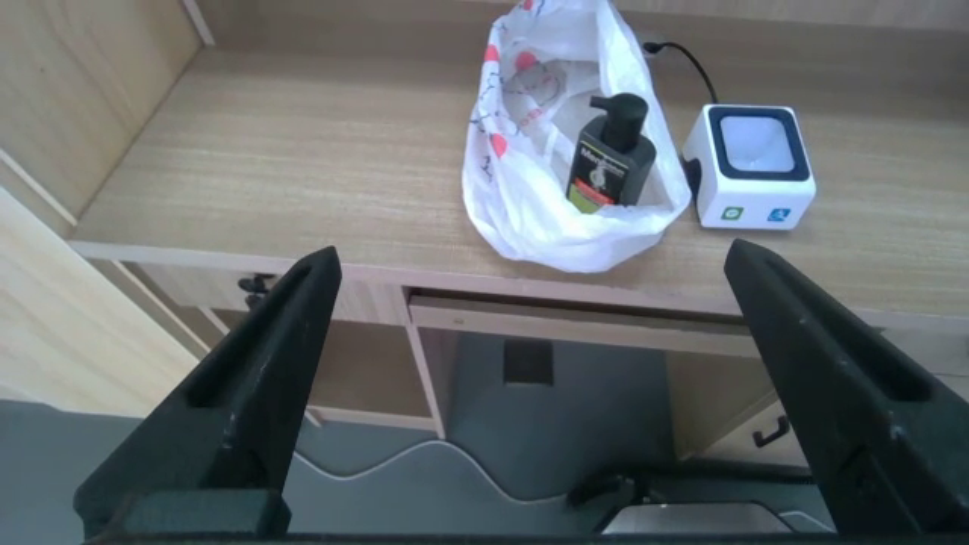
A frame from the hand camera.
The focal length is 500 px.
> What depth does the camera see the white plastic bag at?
Roughly 23.7 inches.
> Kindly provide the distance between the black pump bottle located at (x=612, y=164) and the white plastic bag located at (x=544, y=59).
Close to 10.0 inches.
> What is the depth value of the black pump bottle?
About 16.5 inches.
